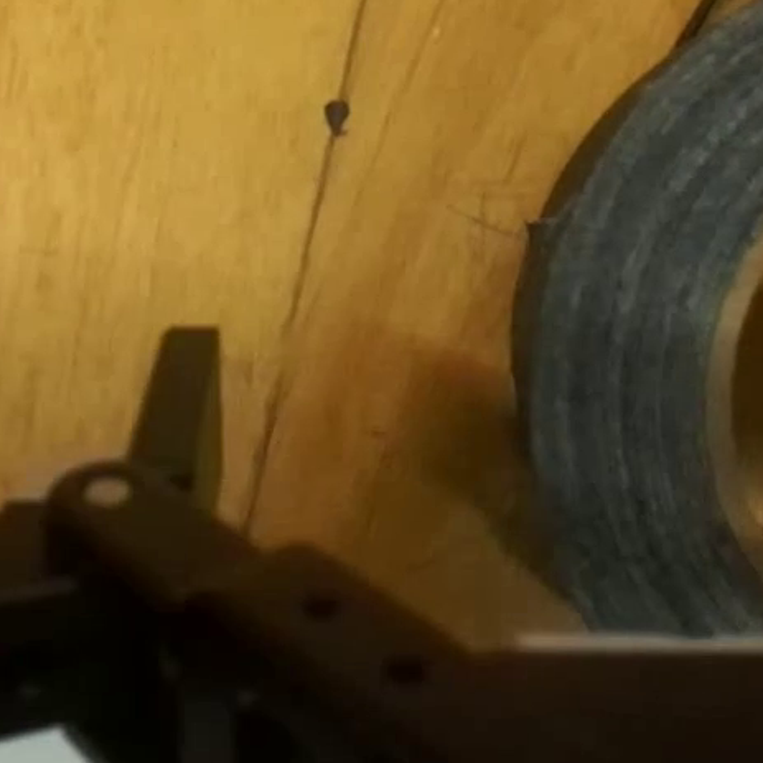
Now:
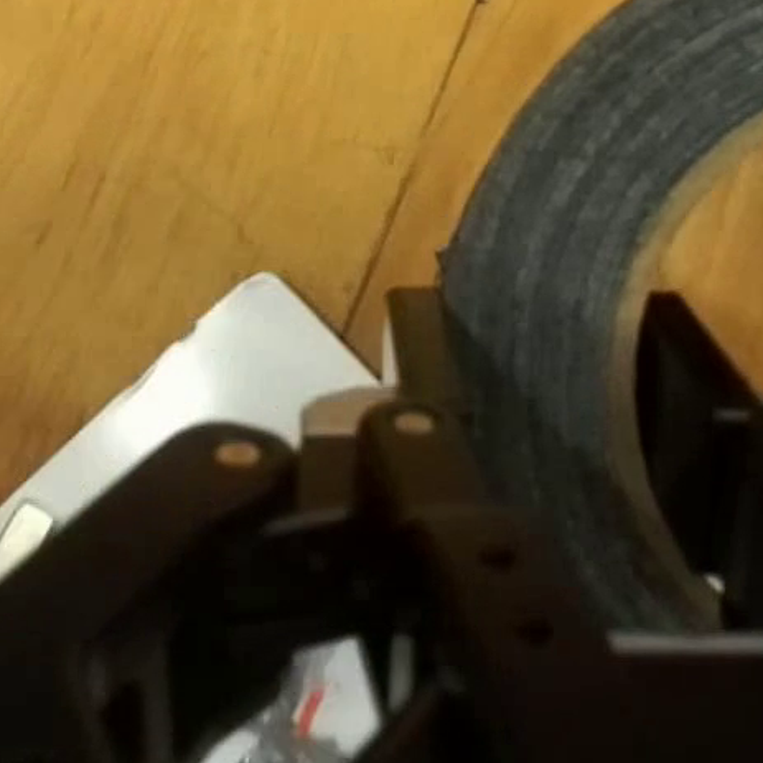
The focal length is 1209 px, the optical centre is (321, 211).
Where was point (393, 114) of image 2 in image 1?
[242, 309]
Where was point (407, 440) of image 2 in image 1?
on the gripper
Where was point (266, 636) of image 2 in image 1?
on the gripper
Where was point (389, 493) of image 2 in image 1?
on the gripper
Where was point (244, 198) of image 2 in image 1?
[56, 461]
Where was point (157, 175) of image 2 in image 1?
out of view
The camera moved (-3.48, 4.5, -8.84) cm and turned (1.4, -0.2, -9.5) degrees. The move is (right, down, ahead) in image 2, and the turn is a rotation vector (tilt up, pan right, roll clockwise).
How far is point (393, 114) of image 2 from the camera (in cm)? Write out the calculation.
Same point in image 1: (242, 309)
Lens distortion: small
Corrected for the turn = (242, 309) rotated by (-1.4, 0.2, 9.5) degrees = (228, 325)
Shift in y = 325 - 114 = 211 px
Pixels from centre = 325 - 211 = 114 px
Depth = (focal length * move down - pixels from centre * move ahead) / shift = (1209 * 4.5 - 114 * (-8.84)) / 211 = (5440.5 - (-1007.76)) / 211 = 6448.26 / 211 = 30.6 cm
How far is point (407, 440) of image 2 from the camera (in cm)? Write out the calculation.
Same point in image 1: it moves with the camera, so can't triangulate
Depth by eye ~ 12.3 cm
